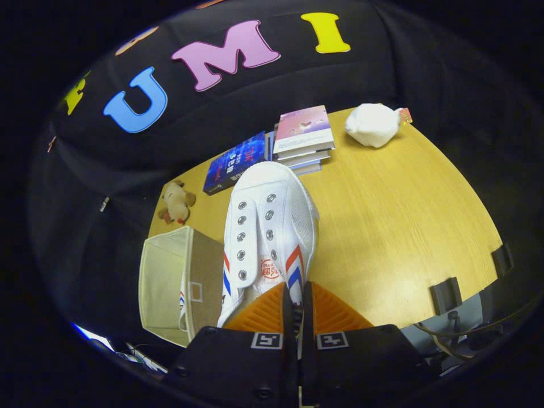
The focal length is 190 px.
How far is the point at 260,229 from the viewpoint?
148mm

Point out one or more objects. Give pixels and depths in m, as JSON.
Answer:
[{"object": "blue book", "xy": [236, 161], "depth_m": 0.594}, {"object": "white plush", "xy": [373, 124], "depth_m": 0.391}, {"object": "small brown plush toy", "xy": [177, 201], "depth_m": 0.643}, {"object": "open beige fabric storage box", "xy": [162, 277], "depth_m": 0.376}, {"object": "white canvas shoe", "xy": [267, 226], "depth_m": 0.147}, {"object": "wooden table", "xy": [403, 215], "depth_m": 0.315}]

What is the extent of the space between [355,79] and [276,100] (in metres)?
0.381

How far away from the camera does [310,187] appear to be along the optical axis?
18.86 inches

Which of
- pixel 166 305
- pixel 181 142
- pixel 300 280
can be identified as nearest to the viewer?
pixel 300 280

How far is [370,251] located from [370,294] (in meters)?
0.097

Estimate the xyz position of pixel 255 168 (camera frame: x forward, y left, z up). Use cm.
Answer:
(18.2, 1.7, 4.0)

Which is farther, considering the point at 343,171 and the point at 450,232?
the point at 343,171

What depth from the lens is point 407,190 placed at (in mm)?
341

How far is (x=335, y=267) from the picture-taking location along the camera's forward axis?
32.6 centimetres

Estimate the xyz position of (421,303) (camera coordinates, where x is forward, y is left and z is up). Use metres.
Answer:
(0.191, -0.245, -0.194)

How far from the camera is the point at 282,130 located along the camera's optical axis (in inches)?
21.09

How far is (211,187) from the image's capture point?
612 mm

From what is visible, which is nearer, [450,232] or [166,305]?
[450,232]

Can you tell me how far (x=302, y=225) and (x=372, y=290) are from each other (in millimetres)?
245

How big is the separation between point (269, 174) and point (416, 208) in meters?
0.335

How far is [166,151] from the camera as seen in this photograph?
821mm

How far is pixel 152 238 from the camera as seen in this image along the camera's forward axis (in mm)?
373
